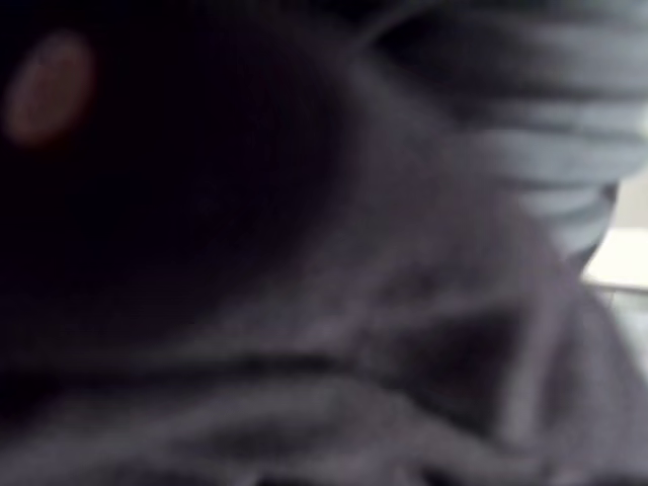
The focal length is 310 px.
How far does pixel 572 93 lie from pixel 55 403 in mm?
97

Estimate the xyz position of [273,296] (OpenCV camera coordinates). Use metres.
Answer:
(-0.008, 0.006, 0.041)

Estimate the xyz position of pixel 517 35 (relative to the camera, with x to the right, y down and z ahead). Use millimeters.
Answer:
(32, -38, 53)

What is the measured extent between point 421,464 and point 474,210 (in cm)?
4.1

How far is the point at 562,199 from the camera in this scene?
0.07 meters

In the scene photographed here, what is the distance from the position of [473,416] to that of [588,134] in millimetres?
63

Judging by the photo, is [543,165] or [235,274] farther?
[543,165]

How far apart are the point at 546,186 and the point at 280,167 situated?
2.19 inches

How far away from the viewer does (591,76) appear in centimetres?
6.0

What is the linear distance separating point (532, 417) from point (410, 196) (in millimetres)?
40

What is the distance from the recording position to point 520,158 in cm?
6.3

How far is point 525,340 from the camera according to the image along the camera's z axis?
49mm

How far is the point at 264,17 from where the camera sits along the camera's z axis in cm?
4.7

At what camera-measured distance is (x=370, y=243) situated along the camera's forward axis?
0.04m

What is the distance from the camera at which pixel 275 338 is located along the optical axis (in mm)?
41

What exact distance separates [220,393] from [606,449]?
68 millimetres

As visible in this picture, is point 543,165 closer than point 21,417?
No

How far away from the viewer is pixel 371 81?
4.8 cm

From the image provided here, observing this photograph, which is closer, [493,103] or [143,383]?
[143,383]

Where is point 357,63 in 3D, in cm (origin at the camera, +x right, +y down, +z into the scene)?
(0.4, -2.9, 4.8)

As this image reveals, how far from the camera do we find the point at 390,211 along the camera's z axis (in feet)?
0.15
